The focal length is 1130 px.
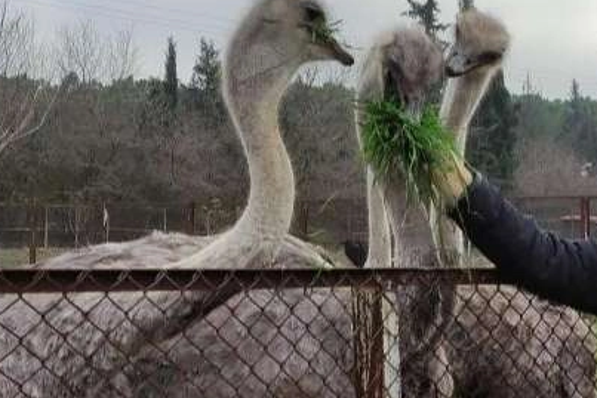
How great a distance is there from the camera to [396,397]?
323 centimetres

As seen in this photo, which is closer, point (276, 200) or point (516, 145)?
point (276, 200)

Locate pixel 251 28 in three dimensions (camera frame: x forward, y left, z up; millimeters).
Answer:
(4676, 195, 702)

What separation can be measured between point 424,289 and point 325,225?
1397 centimetres

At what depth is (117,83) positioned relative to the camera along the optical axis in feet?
106

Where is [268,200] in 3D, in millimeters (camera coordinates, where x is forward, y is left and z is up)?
(4205, 110, -5)

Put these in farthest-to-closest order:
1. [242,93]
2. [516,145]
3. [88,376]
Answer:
1. [516,145]
2. [242,93]
3. [88,376]

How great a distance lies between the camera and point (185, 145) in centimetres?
2826

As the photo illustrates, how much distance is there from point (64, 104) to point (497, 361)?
26057 millimetres

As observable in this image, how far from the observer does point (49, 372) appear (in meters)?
3.50

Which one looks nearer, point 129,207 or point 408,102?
point 408,102

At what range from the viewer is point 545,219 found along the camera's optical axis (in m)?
16.9

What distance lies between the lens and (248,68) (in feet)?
15.1

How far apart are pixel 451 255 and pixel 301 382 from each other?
2.32 feet

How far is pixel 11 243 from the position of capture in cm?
1920

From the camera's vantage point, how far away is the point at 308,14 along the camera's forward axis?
4692mm

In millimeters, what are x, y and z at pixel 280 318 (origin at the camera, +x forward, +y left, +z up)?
(4110, 64, -435)

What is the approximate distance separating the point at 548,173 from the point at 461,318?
34915 millimetres

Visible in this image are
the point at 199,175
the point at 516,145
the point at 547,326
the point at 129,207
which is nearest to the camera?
the point at 547,326

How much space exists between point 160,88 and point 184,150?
6171mm

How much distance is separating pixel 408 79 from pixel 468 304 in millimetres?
972

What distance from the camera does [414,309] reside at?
12.5ft

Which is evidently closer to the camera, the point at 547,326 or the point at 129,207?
the point at 547,326
